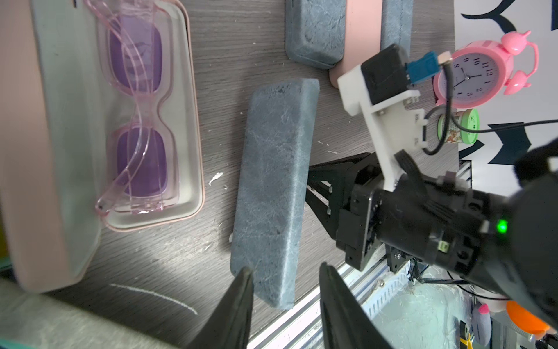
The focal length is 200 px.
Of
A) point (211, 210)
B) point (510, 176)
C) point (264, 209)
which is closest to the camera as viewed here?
point (264, 209)

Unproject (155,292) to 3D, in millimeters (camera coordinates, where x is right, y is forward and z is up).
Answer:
(-111, 169, -101)

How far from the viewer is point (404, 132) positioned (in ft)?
0.470

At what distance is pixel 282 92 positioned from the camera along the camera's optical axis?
15.4 centimetres

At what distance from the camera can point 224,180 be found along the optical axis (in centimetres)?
19.3

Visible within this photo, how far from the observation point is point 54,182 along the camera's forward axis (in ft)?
0.252

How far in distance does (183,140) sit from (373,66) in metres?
0.162

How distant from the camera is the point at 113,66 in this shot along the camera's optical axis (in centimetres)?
14.0

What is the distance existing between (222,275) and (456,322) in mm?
716

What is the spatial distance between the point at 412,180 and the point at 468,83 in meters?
0.390

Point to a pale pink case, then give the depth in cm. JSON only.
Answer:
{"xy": [193, 121], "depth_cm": 17.3}

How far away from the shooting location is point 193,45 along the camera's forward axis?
0.564ft

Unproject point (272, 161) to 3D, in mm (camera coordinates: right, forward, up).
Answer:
(-9, 156, 5)

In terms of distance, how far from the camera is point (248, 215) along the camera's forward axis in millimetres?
169

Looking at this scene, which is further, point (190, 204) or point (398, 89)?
point (190, 204)

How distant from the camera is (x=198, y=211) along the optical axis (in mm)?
170

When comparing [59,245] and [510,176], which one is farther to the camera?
[510,176]
